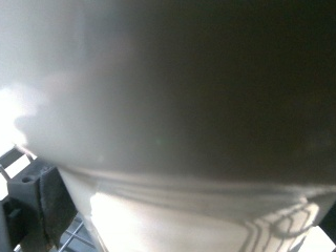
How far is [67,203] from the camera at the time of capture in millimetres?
77

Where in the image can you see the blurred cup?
[170,121]

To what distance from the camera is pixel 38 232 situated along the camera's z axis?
67 mm

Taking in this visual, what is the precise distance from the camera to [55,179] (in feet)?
0.23

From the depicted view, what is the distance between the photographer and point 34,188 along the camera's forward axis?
0.210ft
